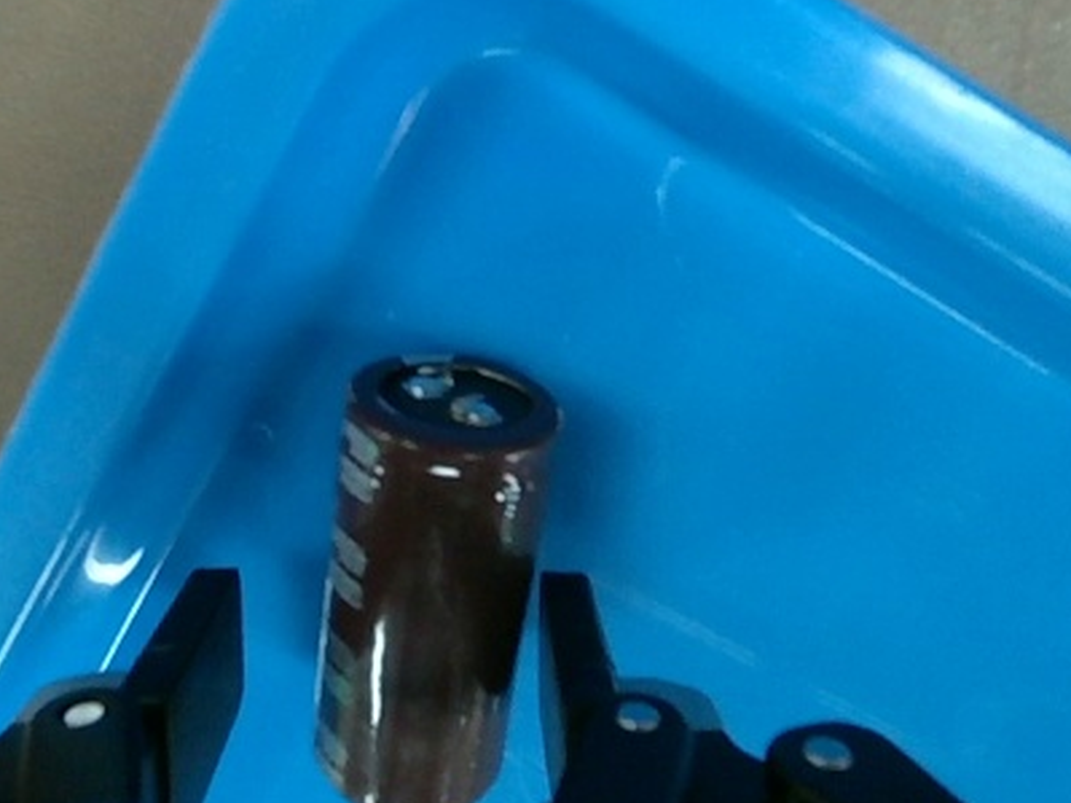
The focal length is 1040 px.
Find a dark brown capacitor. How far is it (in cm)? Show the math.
Position in the image: (438, 581)
Edges: (329, 570), (530, 603)
Apparent span = √((530 − 329)² + (603 − 570)²) = 204 px
Physical span ≈ 2.8 cm
Depth = focal length × physical span ÷ apparent span = 1040 × 2.8 ÷ 204 = 14.3 cm
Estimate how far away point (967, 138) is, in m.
0.111
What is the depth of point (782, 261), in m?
0.147
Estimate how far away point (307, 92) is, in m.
0.119
